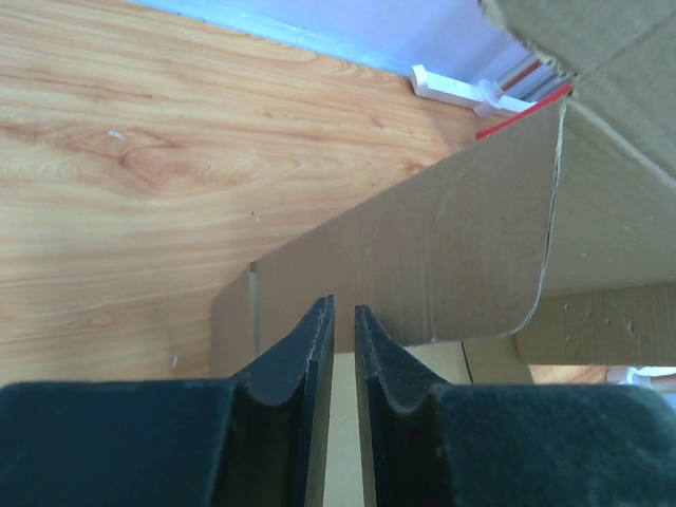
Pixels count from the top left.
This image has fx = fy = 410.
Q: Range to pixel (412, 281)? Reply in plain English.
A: From where the picture was taken, pixel (412, 281) is about 13.4 cm away.
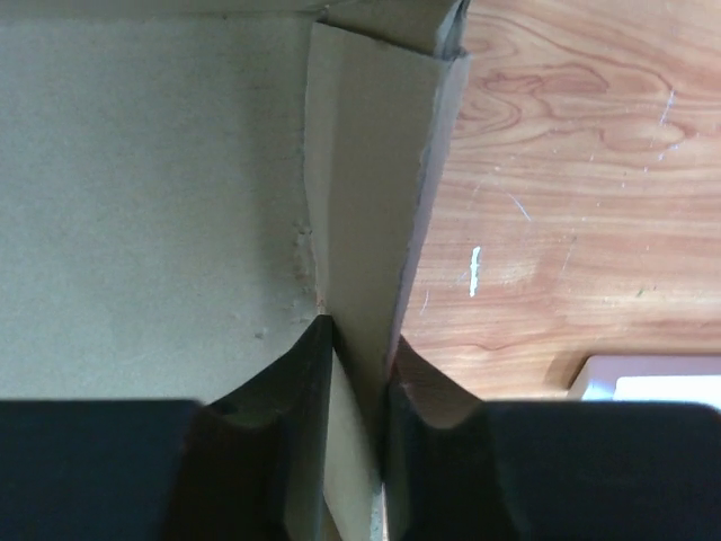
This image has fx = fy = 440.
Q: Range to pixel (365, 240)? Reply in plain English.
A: From where the picture was taken, pixel (365, 240) is about 10.5 cm away.
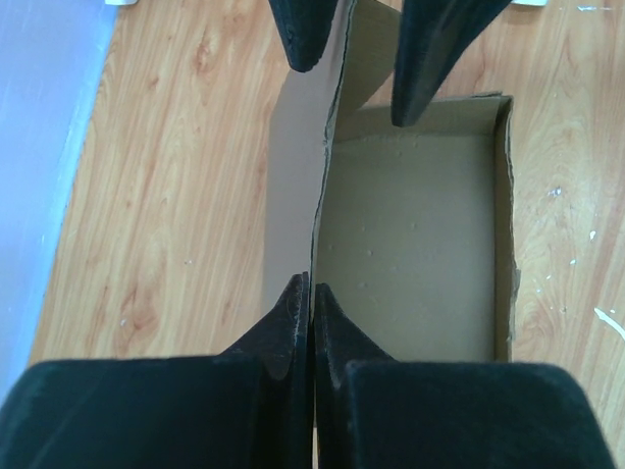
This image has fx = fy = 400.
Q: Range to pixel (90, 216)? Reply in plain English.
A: From where the picture was taken, pixel (90, 216) is about 49.2 cm away.
